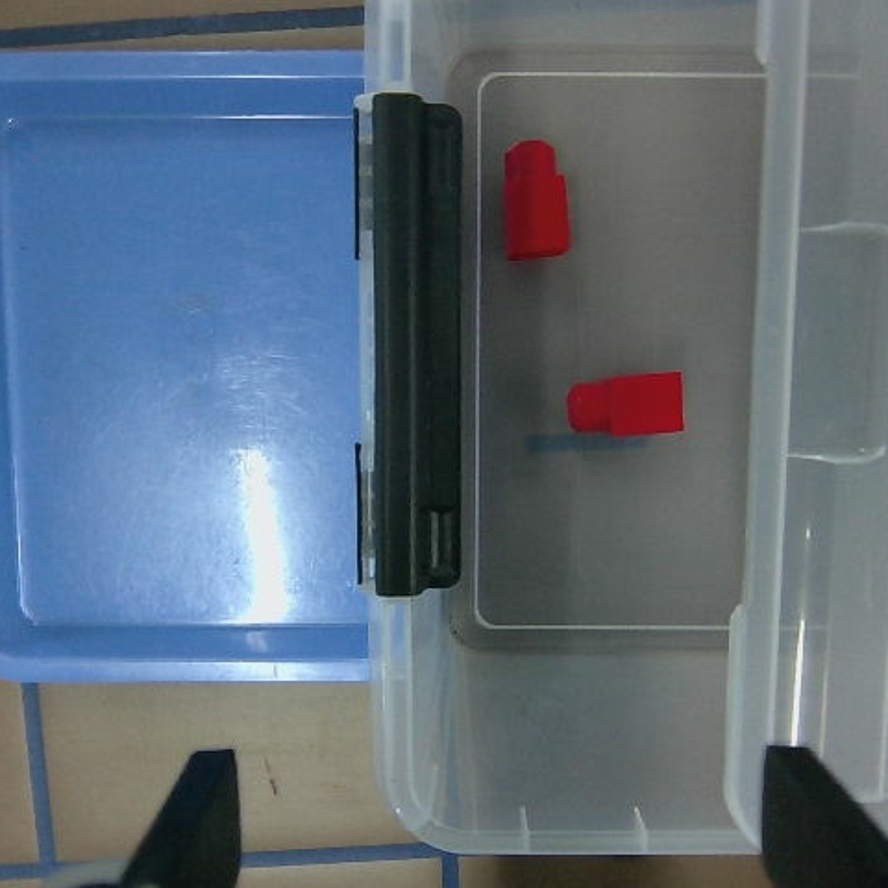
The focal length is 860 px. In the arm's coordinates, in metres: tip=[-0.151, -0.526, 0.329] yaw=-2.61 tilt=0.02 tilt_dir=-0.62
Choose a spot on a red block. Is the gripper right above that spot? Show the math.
Red block: pixel (622, 406)
Spot straight below the gripper: (465, 496)
Offset right in the picture: about 0.081 m
Offset up in the picture: about 0.052 m
Picture right, in the arm's axes = (cos(yaw), sin(yaw)) = (cos(-2.61), sin(-2.61)) = (-0.862, -0.507)
Picture up, in the arm's axes = (-sin(yaw), cos(yaw)) = (0.507, -0.862)
Move = offset right * picture right + offset up * picture up = 0.081 * (-0.862, -0.507) + 0.052 * (0.507, -0.862) = (-0.043, -0.086) m
New position = tip + move = (-0.151, -0.526) + (-0.043, -0.086) = (-0.194, -0.612) m
Length of the move = sqrt((-0.043)^2 + (-0.086)^2) = 0.096 m
Lined up (within 0.02 m)? 0.096 >= 0.02, so no
